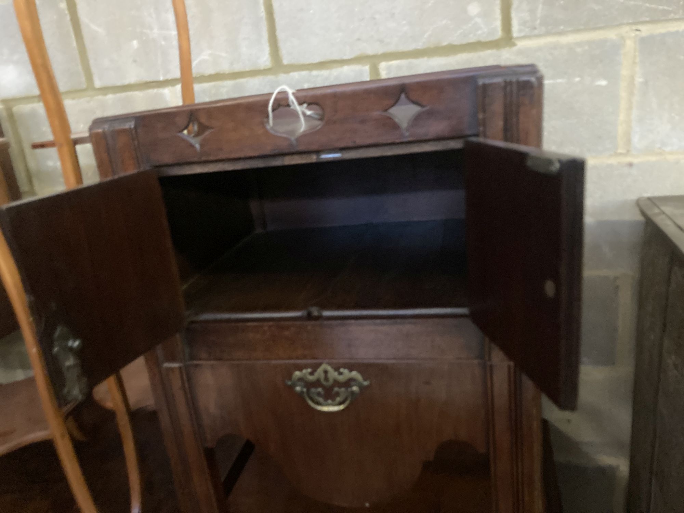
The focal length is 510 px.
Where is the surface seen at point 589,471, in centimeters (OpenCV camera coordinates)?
(57, 49, 115)

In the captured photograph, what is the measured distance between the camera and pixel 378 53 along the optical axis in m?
1.04

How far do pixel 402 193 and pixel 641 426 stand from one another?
0.65 metres

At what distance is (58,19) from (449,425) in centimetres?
119

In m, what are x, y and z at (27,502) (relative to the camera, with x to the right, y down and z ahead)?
(-0.69, 0.54, 1.11)

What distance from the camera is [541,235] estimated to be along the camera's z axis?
0.46 metres

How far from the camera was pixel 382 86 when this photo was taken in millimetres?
619

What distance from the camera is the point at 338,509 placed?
101cm

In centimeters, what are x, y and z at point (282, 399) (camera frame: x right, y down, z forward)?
(-9, 22, 77)

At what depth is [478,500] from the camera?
1035 millimetres

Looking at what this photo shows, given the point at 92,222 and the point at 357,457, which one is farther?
the point at 357,457

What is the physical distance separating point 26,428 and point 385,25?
107 cm

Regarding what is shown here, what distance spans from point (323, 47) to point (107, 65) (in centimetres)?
51

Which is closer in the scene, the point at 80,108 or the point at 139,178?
the point at 139,178

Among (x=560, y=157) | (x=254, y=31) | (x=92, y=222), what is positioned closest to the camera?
(x=560, y=157)

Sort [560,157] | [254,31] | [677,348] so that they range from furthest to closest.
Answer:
[254,31], [677,348], [560,157]

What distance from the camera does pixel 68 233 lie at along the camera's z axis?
22.1 inches

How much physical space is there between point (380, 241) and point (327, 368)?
0.35m

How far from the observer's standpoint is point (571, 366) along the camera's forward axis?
46 cm

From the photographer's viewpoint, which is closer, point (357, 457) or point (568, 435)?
point (357, 457)

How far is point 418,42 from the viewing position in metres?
1.02

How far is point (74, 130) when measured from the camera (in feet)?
3.98

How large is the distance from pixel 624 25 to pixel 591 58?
0.07 m
